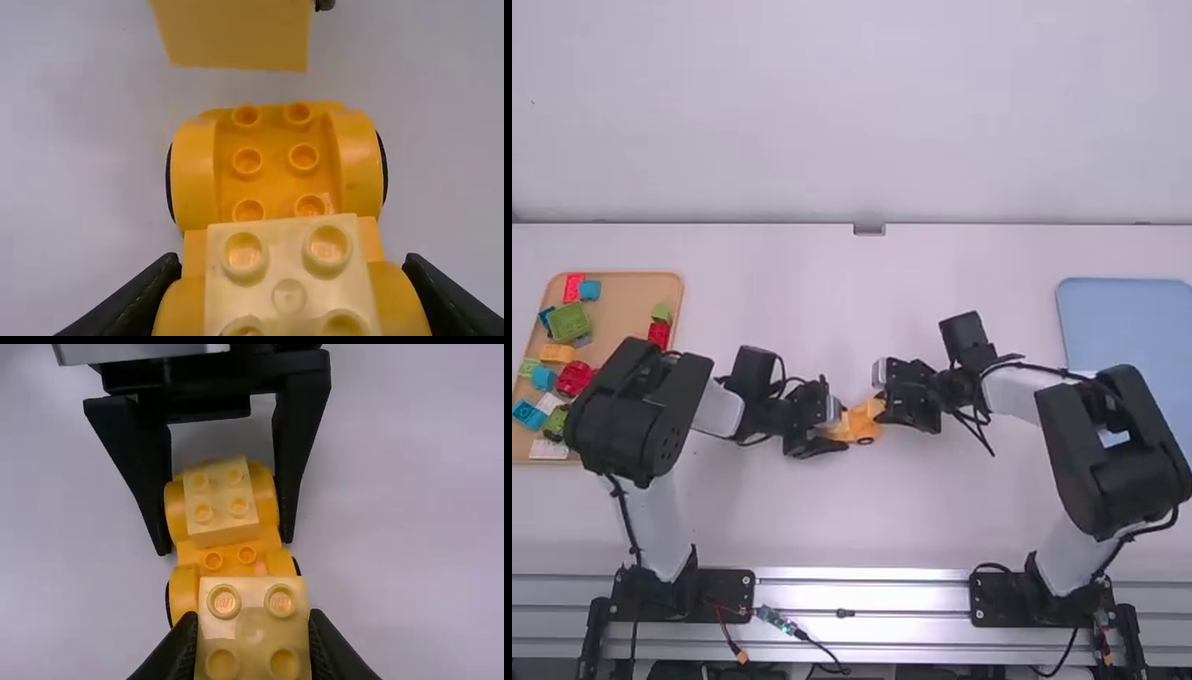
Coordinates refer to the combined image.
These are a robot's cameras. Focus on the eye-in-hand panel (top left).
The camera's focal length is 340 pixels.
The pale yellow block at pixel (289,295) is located 1.2 inches from the end effector's fingertips.
